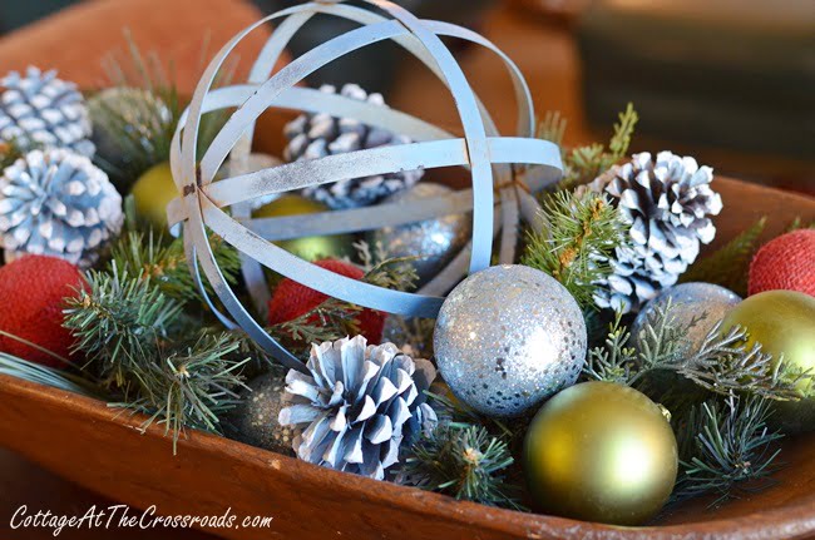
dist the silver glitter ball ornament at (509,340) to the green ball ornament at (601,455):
6.3 cm
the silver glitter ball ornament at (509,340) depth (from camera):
57.0 cm
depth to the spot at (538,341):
57.2 cm
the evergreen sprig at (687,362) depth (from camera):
58.2 cm
